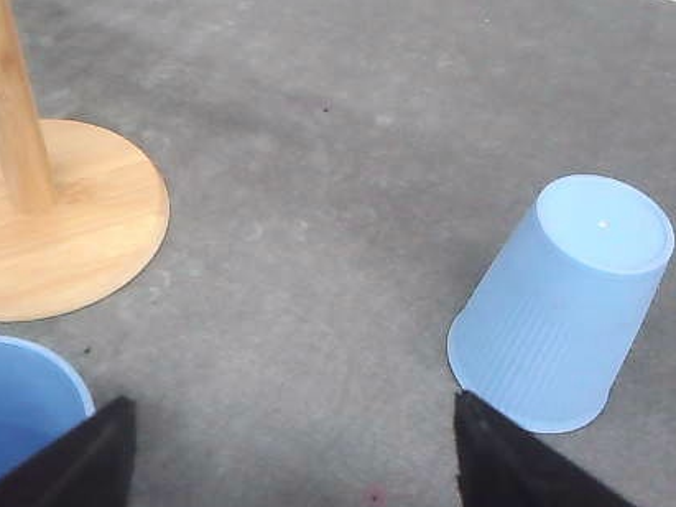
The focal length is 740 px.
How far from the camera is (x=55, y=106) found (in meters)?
0.490

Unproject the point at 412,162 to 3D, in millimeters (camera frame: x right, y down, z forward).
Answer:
(49, -60, 493)

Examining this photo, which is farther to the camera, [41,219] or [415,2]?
[415,2]

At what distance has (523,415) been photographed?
0.370 meters

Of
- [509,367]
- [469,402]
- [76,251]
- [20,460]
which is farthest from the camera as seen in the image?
[76,251]

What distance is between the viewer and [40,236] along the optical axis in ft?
1.315

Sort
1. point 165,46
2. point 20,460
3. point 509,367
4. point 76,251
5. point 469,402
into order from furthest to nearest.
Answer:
point 165,46, point 76,251, point 509,367, point 20,460, point 469,402

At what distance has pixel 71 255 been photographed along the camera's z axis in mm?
397

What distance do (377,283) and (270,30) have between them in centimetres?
25.4

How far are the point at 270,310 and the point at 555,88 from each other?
0.976ft

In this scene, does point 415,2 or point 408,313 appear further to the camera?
point 415,2

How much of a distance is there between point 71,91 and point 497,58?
1.045 ft

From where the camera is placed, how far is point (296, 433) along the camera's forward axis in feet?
1.171

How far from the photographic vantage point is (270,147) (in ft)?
1.598

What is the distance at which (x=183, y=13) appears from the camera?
576 millimetres

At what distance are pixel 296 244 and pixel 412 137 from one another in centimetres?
12.9

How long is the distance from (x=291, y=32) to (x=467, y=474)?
1.656ft

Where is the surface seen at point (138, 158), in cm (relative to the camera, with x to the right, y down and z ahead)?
(-12.2, -5.8, 44.9)

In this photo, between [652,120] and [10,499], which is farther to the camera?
[652,120]

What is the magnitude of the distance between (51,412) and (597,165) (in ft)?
1.270

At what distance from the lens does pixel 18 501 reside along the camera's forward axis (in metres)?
0.087

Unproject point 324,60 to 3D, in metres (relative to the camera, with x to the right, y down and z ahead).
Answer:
(-0.010, -0.145, 0.556)

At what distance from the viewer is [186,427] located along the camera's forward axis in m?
0.352
